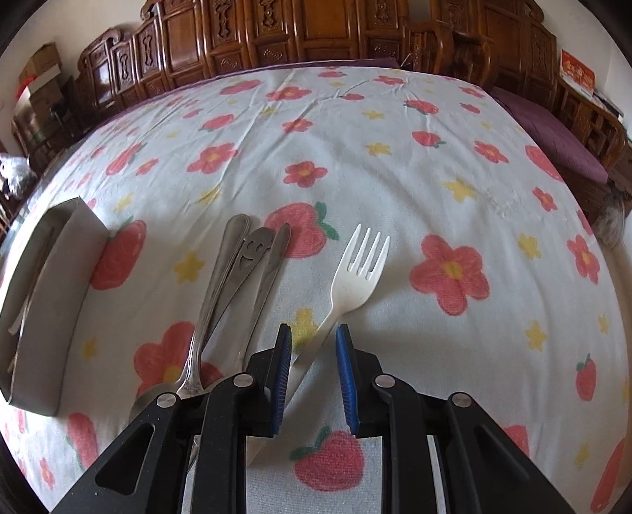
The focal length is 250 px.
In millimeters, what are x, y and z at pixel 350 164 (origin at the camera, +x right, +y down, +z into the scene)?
(30, -80, 207)

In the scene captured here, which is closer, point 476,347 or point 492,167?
point 476,347

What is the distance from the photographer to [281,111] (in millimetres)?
285

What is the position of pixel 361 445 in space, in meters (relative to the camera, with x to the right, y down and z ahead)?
(0.022, 0.089, 0.095)

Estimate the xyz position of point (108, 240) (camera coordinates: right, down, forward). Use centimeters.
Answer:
(-20.8, -2.0, 19.0)

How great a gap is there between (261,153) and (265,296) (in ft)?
0.500

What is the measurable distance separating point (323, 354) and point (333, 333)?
0.013m

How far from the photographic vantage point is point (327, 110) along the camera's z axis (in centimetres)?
27.6

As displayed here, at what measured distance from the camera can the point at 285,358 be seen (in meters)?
0.099

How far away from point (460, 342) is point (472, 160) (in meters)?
0.189

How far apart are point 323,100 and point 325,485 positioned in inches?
15.11

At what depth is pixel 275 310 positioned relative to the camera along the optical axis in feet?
0.457

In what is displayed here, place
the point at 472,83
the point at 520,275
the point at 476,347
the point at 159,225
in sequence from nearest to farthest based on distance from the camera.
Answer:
the point at 476,347, the point at 520,275, the point at 159,225, the point at 472,83

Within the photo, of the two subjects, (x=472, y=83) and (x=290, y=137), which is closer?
(x=290, y=137)

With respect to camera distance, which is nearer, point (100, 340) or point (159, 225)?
point (100, 340)

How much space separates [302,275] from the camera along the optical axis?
0.151m

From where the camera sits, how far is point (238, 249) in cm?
16.3

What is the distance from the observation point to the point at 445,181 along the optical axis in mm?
190

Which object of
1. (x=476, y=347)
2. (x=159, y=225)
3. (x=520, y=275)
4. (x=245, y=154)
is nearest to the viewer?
(x=476, y=347)

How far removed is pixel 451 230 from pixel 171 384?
207mm

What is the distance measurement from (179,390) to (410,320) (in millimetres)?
135

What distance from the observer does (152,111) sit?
418 mm

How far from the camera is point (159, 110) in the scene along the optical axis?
403 millimetres
